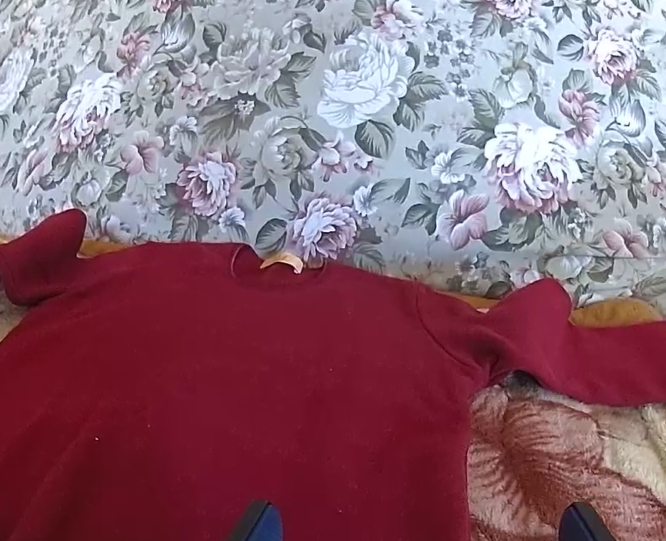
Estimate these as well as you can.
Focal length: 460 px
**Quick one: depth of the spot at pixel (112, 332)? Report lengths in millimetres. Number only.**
316

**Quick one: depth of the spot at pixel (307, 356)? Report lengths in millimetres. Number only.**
308

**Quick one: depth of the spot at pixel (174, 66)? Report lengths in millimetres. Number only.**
558

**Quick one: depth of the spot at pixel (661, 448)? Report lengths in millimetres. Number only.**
242

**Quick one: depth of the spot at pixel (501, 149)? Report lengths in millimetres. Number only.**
503

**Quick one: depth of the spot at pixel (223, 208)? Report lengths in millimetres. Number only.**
528

